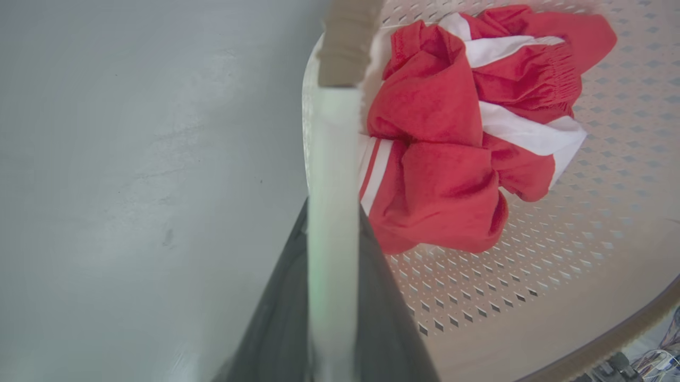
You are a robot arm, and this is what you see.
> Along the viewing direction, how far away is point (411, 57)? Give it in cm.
19.4 cm.
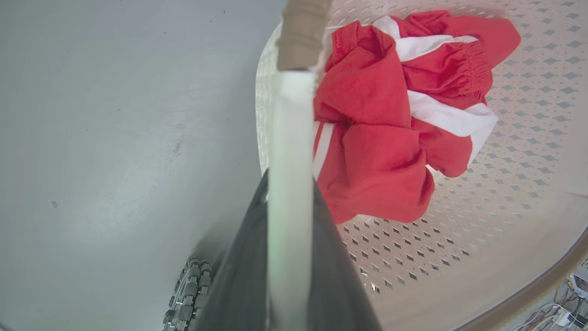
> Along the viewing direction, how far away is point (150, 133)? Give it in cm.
41.5 cm.
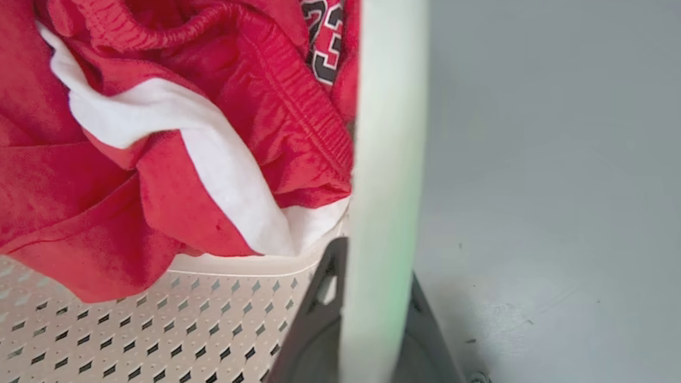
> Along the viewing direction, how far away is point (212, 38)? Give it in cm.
20.5 cm.
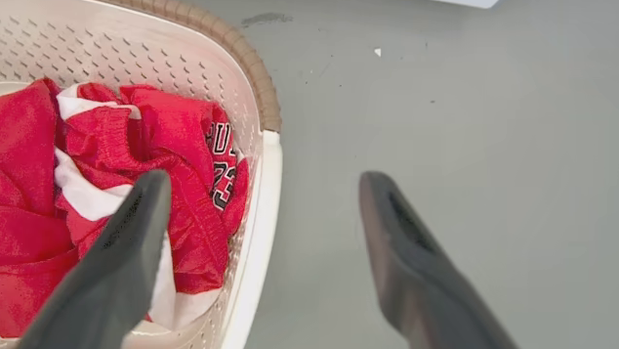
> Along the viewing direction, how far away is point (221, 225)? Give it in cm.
34.9 cm.
